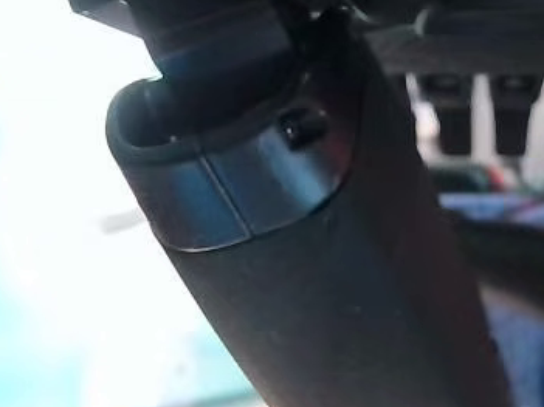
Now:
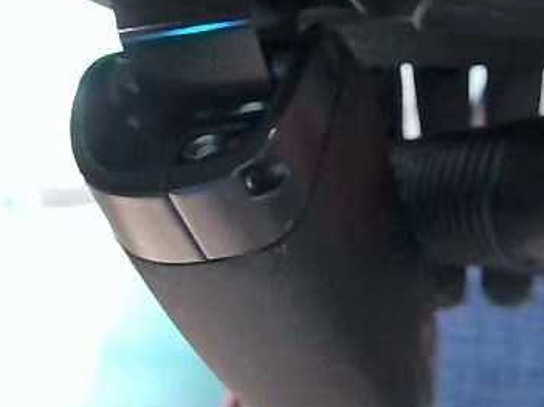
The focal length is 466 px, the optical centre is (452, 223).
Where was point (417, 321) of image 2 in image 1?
on the gripper
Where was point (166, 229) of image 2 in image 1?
moved
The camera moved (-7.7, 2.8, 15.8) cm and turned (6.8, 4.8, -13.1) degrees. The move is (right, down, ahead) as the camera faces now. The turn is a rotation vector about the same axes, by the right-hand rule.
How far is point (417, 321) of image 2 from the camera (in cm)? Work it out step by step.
Same point in image 1: it moves with the camera, so can't triangulate
Estimated depth ≈ 8.6 cm
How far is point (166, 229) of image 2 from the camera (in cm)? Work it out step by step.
Same point in image 1: it moved, so can't triangulate
Estimated depth ≈ 5.6 cm
